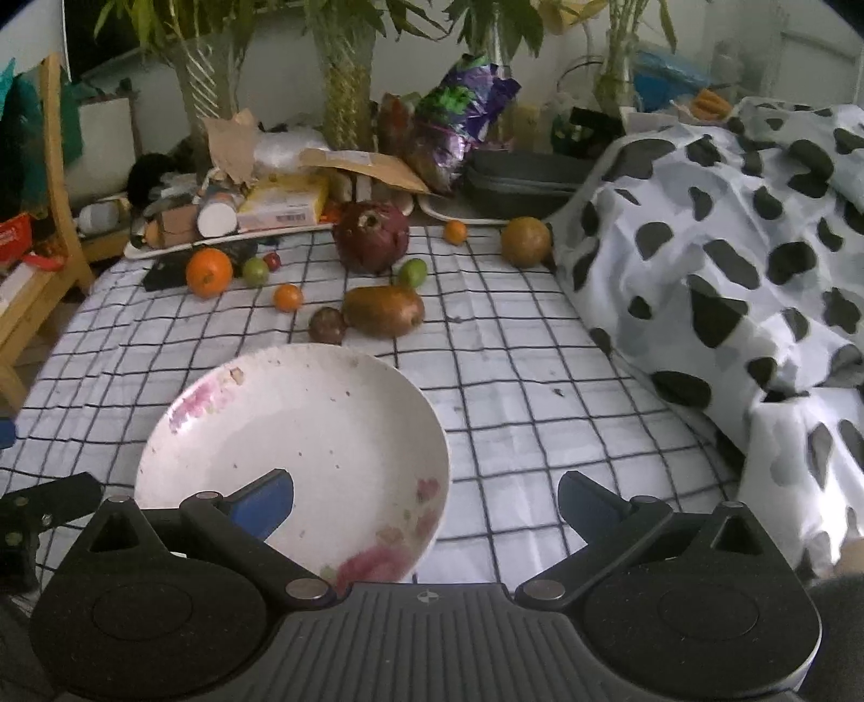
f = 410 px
Q: Estimate depth: the brown oval fruit at (x=385, y=311). Answer in inches. Answer in a sentence.
A: From the viewpoint of this photo, the brown oval fruit at (x=385, y=311) is 13 inches away.
Q: What's the range from the camera to the plate at (x=227, y=449)? Answer in inches. Answer in a sentence.
A: The scene depth at the plate at (x=227, y=449) is 10 inches.
Q: what depth is the checked bedsheet at (x=540, y=389) at
Answer in inches. Answer in a sentence.
A: The picture puts the checked bedsheet at (x=540, y=389) at a depth of 12 inches.
Q: To grasp the brown oval fruit at (x=385, y=311), what opening width is needed? Answer in inches. Answer in a sentence.
A: The estimated width of the brown oval fruit at (x=385, y=311) is 2 inches.
Q: How much is the distance from the checked bedsheet at (x=540, y=389) to the plate at (x=227, y=449)? Answer in inches. Answer in a sentence.
A: The checked bedsheet at (x=540, y=389) and the plate at (x=227, y=449) sit about 9 inches from each other.
Q: At what distance from the camera does the spotted quilt at (x=729, y=243) appear? Answer in inches. Answer in a sentence.
A: Relative to the camera, the spotted quilt at (x=729, y=243) sits at a depth of 13 inches.
Q: Figure out the length of the brown oval fruit at (x=385, y=311). Answer in inches. Answer in a sentence.
A: Measured end to end, the brown oval fruit at (x=385, y=311) is approximately 3 inches.
